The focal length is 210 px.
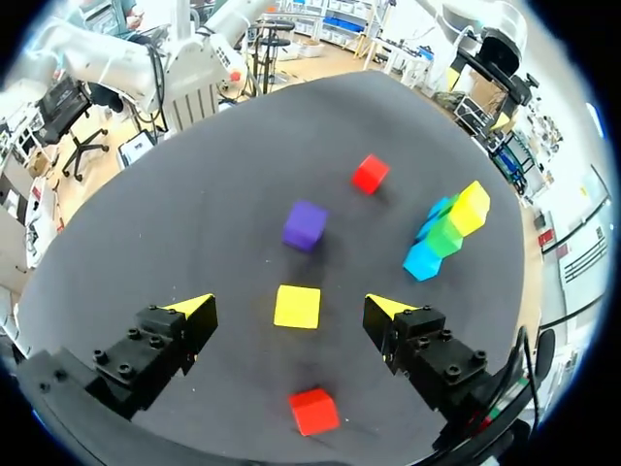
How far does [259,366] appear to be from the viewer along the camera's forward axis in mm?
139

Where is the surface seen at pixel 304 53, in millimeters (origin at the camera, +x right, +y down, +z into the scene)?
(95, -2627, 2304)

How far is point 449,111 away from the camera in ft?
7.90

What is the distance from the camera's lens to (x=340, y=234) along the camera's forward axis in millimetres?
204

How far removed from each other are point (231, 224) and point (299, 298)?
0.322 ft

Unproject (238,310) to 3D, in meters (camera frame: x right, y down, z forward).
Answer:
(-0.050, 0.071, 0.158)

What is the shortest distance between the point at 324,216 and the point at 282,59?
305.1 cm

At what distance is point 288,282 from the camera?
6.91 inches

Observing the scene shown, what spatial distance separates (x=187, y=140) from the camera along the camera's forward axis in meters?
0.23

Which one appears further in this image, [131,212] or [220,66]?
[220,66]

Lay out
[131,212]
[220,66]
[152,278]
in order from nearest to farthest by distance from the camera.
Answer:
[152,278]
[131,212]
[220,66]

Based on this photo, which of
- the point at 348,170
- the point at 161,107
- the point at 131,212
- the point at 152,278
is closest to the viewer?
the point at 152,278

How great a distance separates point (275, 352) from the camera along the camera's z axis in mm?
146

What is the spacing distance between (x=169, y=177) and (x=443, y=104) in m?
4.11

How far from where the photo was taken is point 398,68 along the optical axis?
2422 millimetres

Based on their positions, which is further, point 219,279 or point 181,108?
point 181,108

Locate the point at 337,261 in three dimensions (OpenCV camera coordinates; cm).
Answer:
(3.7, 3.3, 19.0)

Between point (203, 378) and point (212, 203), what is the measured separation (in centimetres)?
16.9

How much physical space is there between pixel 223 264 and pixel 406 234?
199mm

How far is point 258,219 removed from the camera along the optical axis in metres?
0.20

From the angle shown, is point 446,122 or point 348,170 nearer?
point 348,170

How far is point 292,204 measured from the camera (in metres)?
0.21

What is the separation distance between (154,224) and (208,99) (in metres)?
0.50
